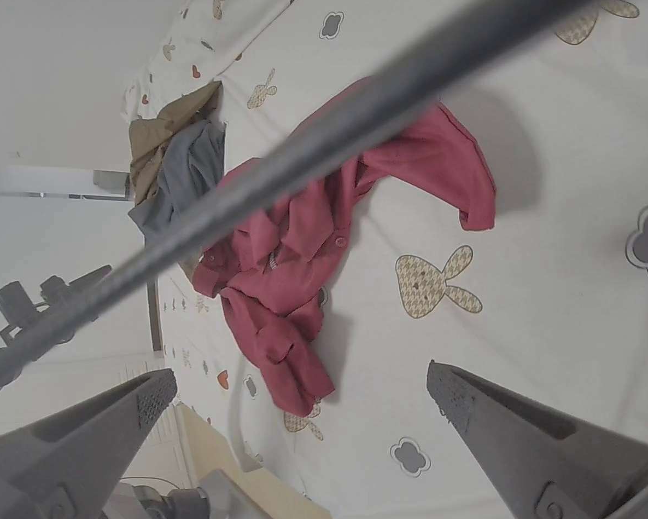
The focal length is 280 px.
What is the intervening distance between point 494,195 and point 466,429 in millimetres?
175

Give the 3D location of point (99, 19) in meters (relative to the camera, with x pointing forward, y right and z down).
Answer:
(0.647, -0.844, -0.894)

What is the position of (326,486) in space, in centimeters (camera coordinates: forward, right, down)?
(36.1, 0.9, 33.7)

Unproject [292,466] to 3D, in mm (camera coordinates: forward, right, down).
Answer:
(416, -46, 345)

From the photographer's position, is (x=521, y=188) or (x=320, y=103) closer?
(x=521, y=188)

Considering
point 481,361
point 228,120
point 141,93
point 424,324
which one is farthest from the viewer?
point 141,93

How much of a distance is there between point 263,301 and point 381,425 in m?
0.202

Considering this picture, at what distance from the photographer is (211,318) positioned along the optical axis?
0.628 meters

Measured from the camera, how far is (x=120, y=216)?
263.6 cm

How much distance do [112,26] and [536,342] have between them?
145.7cm

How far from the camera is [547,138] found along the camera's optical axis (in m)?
0.168

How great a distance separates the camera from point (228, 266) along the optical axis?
49.9 cm

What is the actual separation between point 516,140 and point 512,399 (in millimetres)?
203

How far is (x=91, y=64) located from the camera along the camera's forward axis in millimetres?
839

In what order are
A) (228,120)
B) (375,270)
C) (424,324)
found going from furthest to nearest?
(228,120) → (375,270) → (424,324)

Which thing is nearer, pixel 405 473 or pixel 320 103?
pixel 405 473

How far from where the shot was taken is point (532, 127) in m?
0.174

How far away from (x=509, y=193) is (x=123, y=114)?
5.076 ft

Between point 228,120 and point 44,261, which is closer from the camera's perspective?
point 228,120

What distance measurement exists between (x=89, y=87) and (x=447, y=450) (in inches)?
69.66

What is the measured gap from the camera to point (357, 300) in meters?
0.313

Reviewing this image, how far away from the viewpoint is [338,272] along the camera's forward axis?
332mm

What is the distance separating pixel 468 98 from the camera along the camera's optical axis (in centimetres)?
20.7
